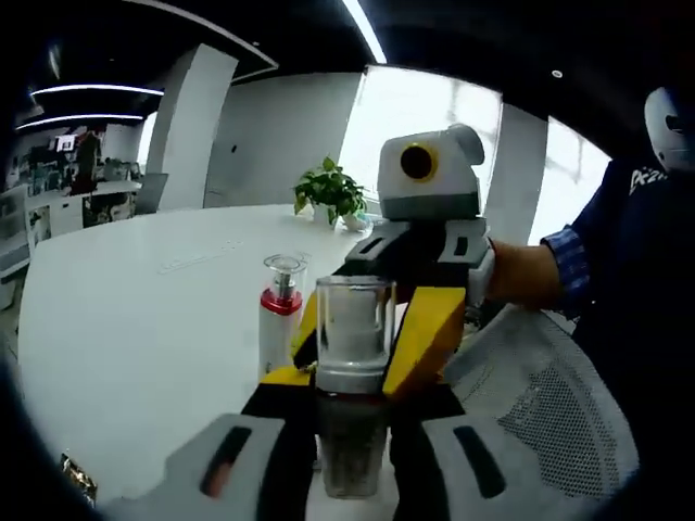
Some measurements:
Prompt: Along the viewing direction, how far away is the bottle near [353, 326], in metres?
Response: It's about 0.07 meters away.

Prompt: Is the gap between the camera and point [281, 77] smaller than 5.2 meters? (yes/no)
Response: Yes.

Prompt: What's the range from the camera to the potted plant near [329, 193], in metres?
Response: 1.11 meters or so.

